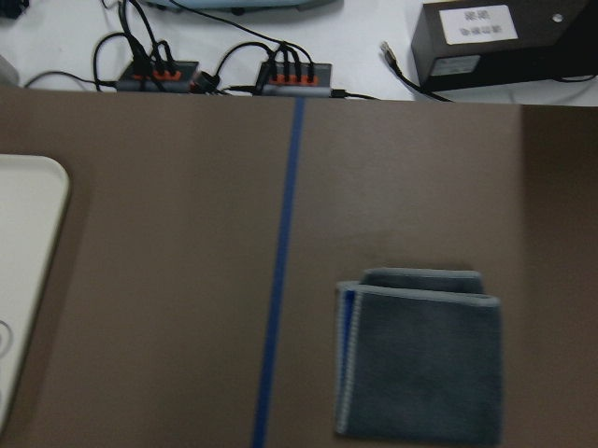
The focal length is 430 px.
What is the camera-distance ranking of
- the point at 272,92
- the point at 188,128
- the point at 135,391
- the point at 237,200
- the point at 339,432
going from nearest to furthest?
the point at 339,432 → the point at 135,391 → the point at 237,200 → the point at 188,128 → the point at 272,92

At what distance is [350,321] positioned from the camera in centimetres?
35.2

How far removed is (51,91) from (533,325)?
20.03 inches

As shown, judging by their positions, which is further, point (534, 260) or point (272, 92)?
point (272, 92)

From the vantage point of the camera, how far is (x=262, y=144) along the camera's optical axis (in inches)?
16.45

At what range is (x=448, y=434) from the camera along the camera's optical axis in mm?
328

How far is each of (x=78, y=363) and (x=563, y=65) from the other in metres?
0.607

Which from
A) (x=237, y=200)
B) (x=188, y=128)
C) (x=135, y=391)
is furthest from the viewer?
(x=188, y=128)

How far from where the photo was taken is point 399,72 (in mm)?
549

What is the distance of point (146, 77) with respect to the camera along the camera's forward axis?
52.5 centimetres

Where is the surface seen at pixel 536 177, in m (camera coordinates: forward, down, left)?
(0.396, -0.041, -0.217)

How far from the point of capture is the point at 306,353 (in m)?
0.357

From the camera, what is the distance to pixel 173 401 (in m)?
0.349

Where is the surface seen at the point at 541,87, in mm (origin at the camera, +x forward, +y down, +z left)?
(534, -168, -299)

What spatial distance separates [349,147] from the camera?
41.3cm

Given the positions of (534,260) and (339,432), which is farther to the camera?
(534,260)

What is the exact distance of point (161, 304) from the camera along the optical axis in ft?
1.225

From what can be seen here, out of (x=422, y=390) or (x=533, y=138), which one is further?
(x=533, y=138)

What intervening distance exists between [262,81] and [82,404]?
37.3 cm

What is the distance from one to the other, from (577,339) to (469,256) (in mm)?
106

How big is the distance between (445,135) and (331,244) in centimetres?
15.4

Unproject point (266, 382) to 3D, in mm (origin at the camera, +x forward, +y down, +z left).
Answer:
(351, 130, 27)
